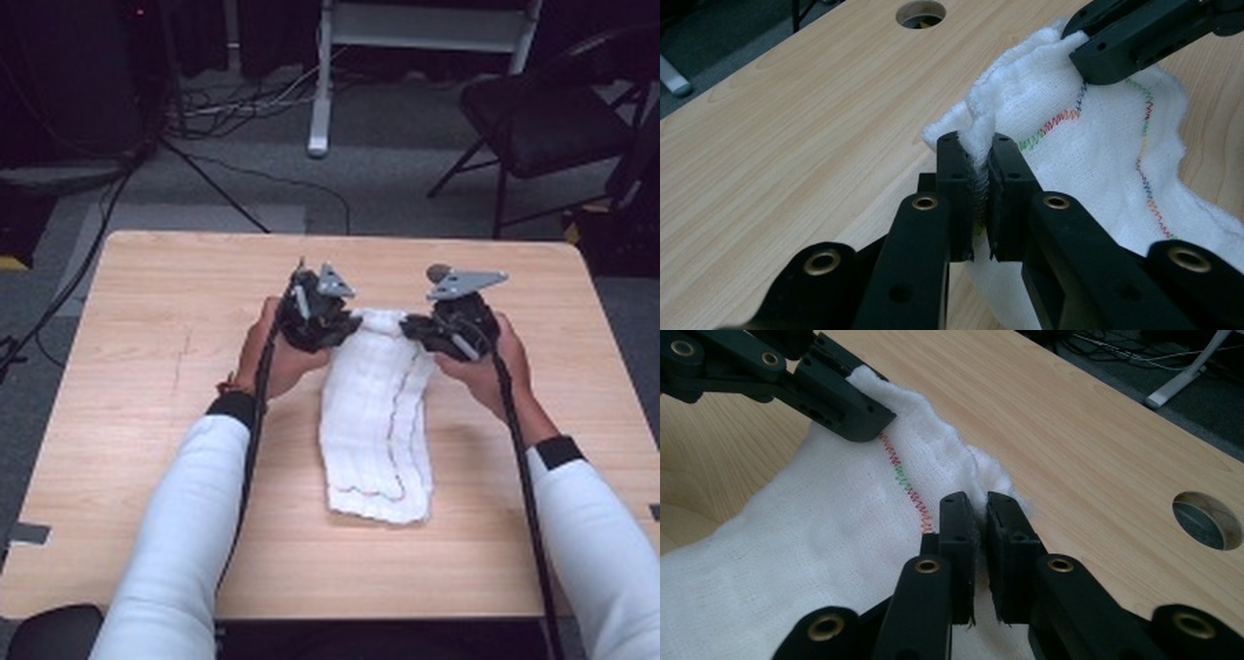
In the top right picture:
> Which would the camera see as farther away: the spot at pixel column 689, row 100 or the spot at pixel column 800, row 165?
spot at pixel column 689, row 100
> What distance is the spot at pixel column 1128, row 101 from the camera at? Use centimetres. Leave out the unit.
14.3
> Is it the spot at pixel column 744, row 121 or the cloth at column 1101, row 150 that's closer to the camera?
cloth at column 1101, row 150
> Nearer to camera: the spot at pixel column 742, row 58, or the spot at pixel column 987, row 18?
spot at pixel column 987, row 18
